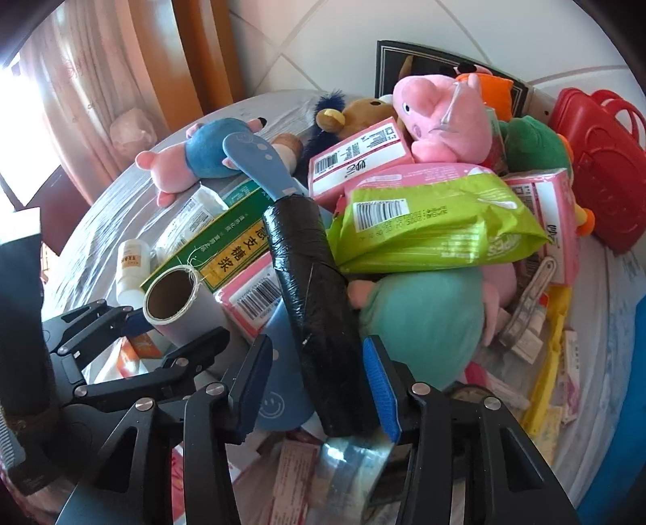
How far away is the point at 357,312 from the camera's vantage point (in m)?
0.149

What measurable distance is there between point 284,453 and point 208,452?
0.135 metres

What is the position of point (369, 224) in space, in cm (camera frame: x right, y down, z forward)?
(3.3, -3.2, 15.7)

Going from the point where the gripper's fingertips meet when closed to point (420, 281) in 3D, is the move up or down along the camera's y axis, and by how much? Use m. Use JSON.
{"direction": "up", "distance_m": 0.032}

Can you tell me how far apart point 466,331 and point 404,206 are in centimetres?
8.9

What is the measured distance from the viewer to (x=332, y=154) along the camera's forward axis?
0.835 feet

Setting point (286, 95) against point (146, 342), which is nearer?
point (146, 342)

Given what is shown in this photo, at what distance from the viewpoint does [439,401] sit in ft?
0.221

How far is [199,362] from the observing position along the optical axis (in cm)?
11.5

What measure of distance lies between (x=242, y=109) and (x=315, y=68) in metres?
0.223

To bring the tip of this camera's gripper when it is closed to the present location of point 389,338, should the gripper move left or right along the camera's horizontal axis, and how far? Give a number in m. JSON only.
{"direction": "right", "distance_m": 0.038}

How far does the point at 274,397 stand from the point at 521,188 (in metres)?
0.274

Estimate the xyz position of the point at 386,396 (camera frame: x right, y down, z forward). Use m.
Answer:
(0.024, 0.043, 0.079)

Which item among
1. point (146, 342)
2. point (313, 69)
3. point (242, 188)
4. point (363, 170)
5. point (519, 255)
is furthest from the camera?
point (313, 69)

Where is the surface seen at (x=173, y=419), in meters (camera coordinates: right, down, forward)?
(-0.048, 0.047, 0.061)

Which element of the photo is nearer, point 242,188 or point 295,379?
point 295,379

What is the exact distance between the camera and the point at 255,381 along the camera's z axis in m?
0.088

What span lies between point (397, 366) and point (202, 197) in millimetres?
275

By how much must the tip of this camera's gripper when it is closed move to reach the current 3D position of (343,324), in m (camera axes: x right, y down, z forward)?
(0.012, -0.011, 0.000)

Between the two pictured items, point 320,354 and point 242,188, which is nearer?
point 320,354

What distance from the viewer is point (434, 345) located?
0.129 m

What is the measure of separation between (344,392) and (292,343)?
1.65 inches

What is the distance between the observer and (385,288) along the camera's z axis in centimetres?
14.5

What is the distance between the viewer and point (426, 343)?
130 mm

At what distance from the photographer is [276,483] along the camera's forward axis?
0.453ft

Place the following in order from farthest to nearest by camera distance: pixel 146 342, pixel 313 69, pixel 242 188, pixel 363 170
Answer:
pixel 313 69 > pixel 242 188 > pixel 363 170 > pixel 146 342

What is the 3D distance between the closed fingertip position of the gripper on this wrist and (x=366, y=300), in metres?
0.039
